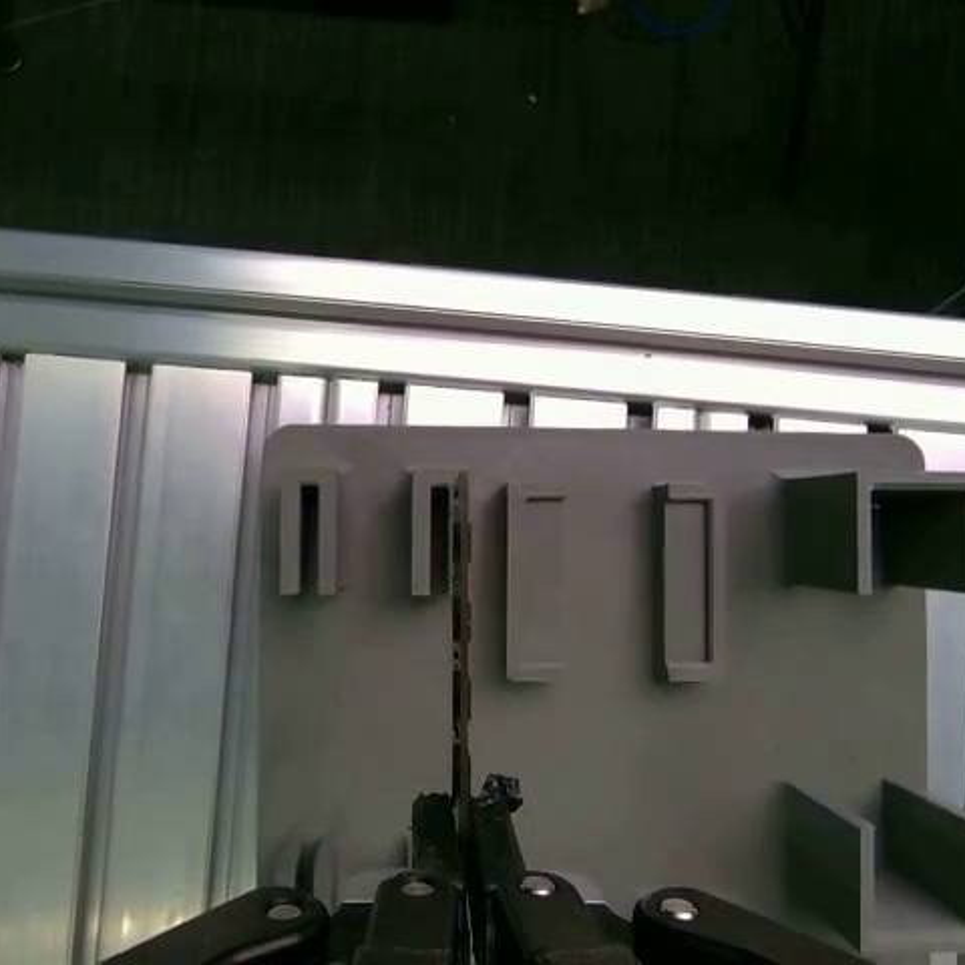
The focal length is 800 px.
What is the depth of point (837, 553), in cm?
21.8
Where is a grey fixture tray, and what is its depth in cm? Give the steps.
Pixel: (698, 604)
Edges: (259, 682), (925, 696)
Size in pixels = sqrt((925 - 259)**2 + (696 - 682)**2) = 666 px
True size ~ 20.6 cm
Depth = focal length * true size / size in pixels = 800 * 20.6 / 666 = 24.7 cm
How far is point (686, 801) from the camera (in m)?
0.24
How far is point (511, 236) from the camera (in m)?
1.06
